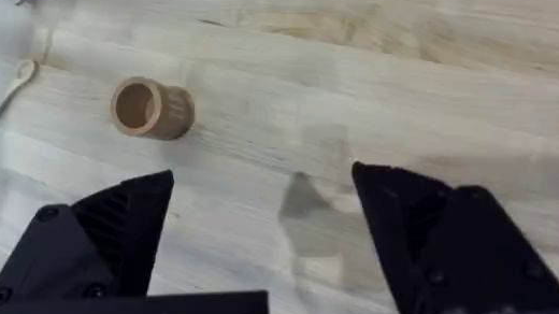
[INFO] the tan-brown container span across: 0.05m
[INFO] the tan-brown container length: 0.08m
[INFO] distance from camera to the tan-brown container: 0.37m
